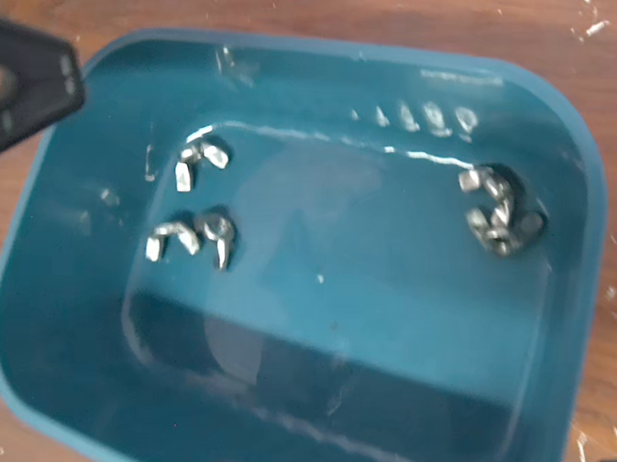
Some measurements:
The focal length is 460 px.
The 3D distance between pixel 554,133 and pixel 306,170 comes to 13.4 cm.
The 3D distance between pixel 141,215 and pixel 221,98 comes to 8.0 cm.
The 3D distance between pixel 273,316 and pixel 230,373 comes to 3.5 cm.
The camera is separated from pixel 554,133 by 15.6 cm.
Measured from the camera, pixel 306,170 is 25.5 cm away.
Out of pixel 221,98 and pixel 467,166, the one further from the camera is pixel 221,98.
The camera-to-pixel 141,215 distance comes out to 28.5 cm.
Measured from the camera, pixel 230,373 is 25.0 cm away.
